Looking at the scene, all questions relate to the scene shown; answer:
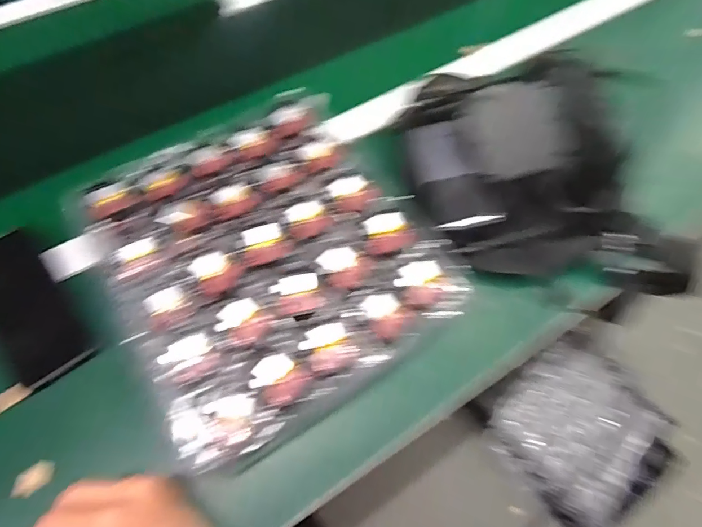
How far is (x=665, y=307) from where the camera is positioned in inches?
44.33

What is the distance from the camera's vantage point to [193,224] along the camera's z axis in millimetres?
379

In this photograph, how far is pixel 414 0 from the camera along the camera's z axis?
44.49 inches

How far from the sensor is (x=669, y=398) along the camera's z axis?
3.530 feet

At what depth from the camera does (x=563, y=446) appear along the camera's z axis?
1.001 meters

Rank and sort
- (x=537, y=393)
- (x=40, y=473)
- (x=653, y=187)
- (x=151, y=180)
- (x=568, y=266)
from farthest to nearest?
(x=653, y=187)
(x=537, y=393)
(x=568, y=266)
(x=151, y=180)
(x=40, y=473)

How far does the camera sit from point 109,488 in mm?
270

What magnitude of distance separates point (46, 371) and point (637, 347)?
1.308 metres

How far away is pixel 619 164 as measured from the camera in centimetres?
41.1

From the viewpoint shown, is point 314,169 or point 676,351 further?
point 676,351

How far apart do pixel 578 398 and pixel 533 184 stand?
31.74 inches

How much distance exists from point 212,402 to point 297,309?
0.326 ft

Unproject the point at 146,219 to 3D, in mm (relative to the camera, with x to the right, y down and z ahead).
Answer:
(-191, -41, 379)

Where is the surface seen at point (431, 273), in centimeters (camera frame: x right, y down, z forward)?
(6.8, 0.8, 37.3)

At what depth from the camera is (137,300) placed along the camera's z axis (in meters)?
0.347

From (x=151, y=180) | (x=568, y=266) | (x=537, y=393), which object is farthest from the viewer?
(x=537, y=393)

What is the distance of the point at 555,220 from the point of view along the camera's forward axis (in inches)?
16.61

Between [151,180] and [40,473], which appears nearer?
[40,473]

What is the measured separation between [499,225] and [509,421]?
720 millimetres

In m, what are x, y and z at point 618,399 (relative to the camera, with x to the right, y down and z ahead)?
(0.614, 0.314, 1.030)

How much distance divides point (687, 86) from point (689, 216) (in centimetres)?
35.1

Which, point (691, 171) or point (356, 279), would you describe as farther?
point (691, 171)

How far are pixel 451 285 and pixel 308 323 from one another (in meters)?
0.127
